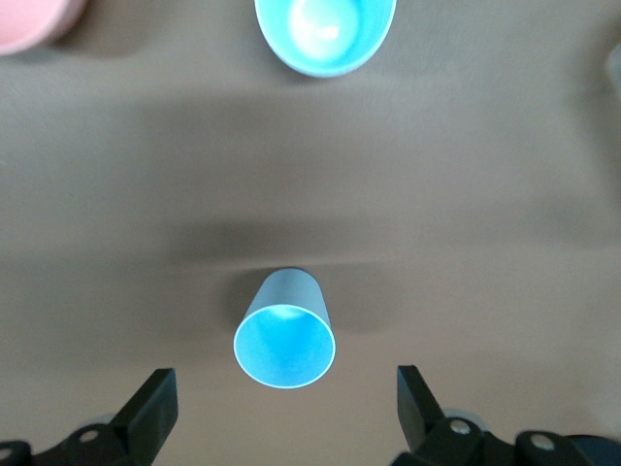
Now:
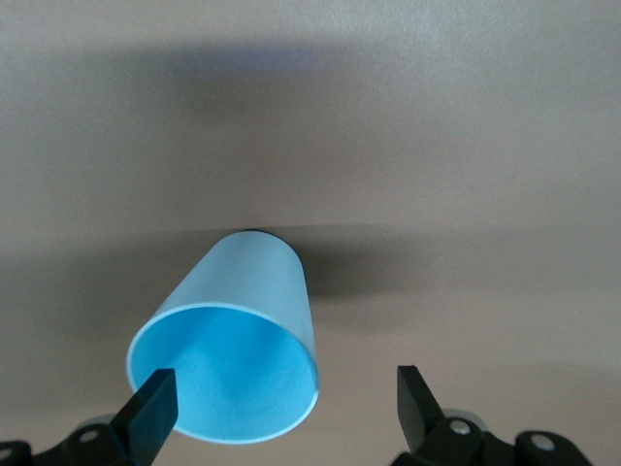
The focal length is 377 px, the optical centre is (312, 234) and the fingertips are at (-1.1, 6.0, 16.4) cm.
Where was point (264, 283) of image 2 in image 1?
[304, 296]
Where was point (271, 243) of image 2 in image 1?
[302, 274]
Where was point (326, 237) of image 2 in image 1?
[334, 271]
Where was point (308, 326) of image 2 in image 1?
[328, 322]
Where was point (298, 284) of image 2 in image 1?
[321, 298]
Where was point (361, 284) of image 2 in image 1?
[357, 300]
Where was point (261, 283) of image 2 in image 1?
[301, 295]
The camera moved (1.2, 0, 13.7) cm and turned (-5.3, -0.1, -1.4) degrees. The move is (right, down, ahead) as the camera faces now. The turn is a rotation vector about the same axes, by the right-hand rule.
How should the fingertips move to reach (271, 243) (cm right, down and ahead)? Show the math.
In image 1: (302, 274)
Lens distortion: small
Without the rotation = (302, 274) rotated by (5.3, 0.1, 1.4) degrees = (302, 239)
Parallax in x = 302 - 271 = 31 px
Pixels from centre = 302 - 312 = -10 px
Depth = (focal length × move right - pixels from centre × move ahead) / parallax = (377 × 1.2 - (-10) × 13.7) / 31 = (452.4 - (-137)) / 31 = 589.4 / 31 = 19.0 cm
Right of the camera = (x - centre x) × depth / focal length = (271 - 312) × 19.0 / 377 = -2.1 cm
Down from the camera = (y - centre y) × depth / focal length = (243 - 234) × 19.0 / 377 = 0.5 cm
Offset = (right, down, depth) - fingertips = (-2.1, 0.5, 19.0) - (-1.1, 6.0, 16.4) = (-1.0, -5.5, 2.6) cm
Would the fingertips close on that exact spot? no
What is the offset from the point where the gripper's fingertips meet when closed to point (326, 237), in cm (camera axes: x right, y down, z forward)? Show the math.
In image 1: (334, 271)
Lens distortion: small
Without the rotation = (334, 271) rotated by (5.3, 0.1, 1.4) degrees = (334, 237)
Parallax in x = 334 - 326 = 8 px, too small to triangulate
Depth by eye ≈ 20.9 cm
Right of the camera = (x - centre x) × depth / focal length = (326 - 312) × 20.9 / 377 = 0.8 cm
Down from the camera = (y - centre y) × depth / focal length = (237 - 234) × 20.9 / 377 = 0.2 cm
Offset = (right, down, depth) - fingertips = (0.8, 0.2, 20.9) - (-1.1, 6.0, 16.4) = (1.9, -5.8, 4.5) cm
Would the fingertips close on that exact spot? no
